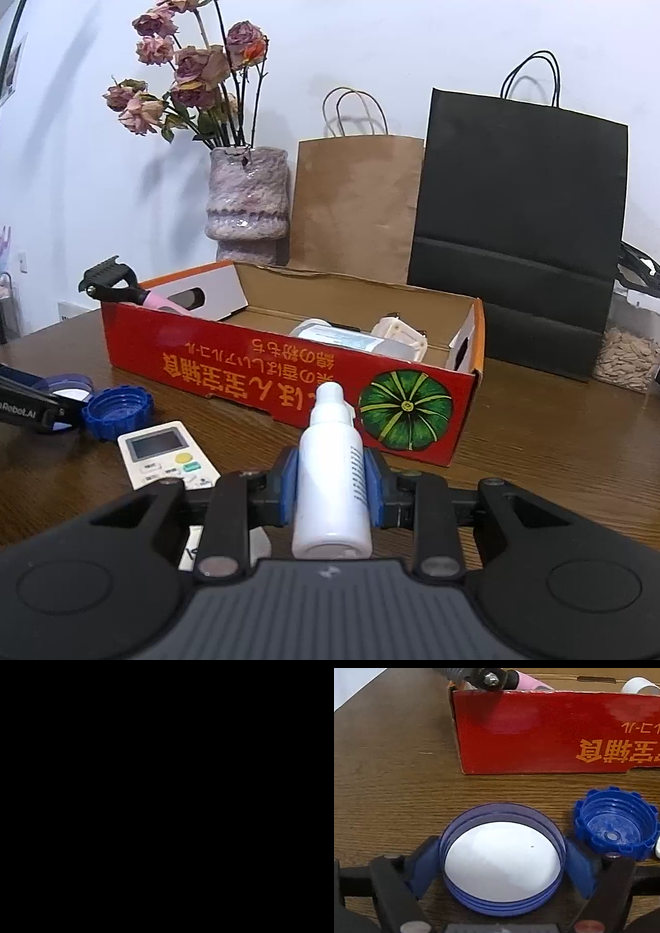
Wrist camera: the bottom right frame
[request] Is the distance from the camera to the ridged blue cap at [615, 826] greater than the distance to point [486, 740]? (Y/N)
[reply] N
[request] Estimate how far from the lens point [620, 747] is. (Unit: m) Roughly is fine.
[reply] 0.20 metres
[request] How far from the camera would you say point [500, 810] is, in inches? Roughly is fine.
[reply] 6 inches
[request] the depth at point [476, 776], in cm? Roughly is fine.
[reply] 22 centimetres
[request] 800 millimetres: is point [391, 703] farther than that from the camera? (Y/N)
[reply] N
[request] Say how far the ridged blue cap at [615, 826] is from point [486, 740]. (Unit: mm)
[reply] 103 millimetres
